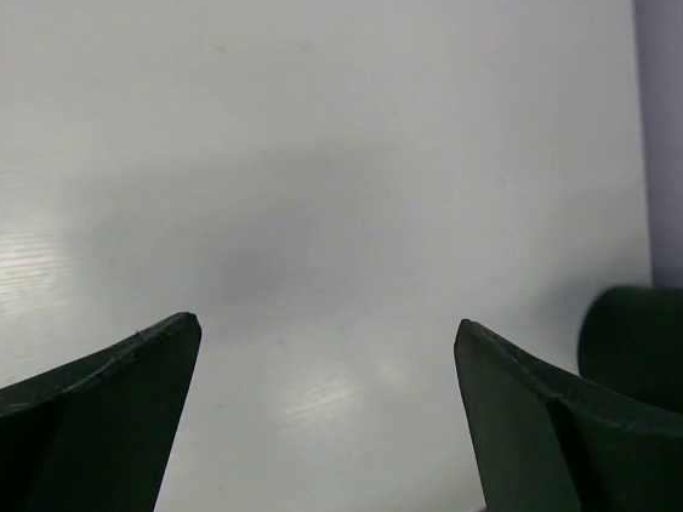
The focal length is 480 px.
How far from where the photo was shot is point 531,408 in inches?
3.41

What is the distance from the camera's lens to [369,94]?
0.480 m

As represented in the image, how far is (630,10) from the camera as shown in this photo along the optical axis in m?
0.667

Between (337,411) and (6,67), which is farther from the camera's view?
(337,411)

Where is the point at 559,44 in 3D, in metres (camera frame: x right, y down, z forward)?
(0.276, -0.268, 0.605)

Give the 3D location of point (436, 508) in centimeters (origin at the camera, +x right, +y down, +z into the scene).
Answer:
(11.0, 29.4, 54.0)

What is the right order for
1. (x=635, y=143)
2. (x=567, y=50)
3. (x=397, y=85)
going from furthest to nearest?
(x=635, y=143) → (x=567, y=50) → (x=397, y=85)

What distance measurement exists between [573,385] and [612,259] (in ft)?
2.206

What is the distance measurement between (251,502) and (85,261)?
0.865 feet

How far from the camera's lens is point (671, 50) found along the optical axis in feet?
2.189

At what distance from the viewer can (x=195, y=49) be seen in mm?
403

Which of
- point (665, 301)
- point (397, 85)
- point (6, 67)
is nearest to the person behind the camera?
point (6, 67)

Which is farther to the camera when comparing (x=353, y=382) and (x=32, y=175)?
(x=353, y=382)

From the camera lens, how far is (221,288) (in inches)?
16.43

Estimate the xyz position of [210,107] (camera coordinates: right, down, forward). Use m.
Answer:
(-0.111, -0.126, 0.409)

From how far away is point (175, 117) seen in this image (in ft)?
1.300

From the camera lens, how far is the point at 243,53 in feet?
1.382

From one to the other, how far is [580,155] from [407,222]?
0.294 meters

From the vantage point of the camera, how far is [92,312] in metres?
0.371

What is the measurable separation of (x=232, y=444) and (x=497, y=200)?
1.293ft

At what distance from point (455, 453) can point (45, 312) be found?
44.8cm

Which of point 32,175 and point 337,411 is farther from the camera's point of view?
point 337,411

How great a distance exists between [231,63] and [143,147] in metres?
0.106
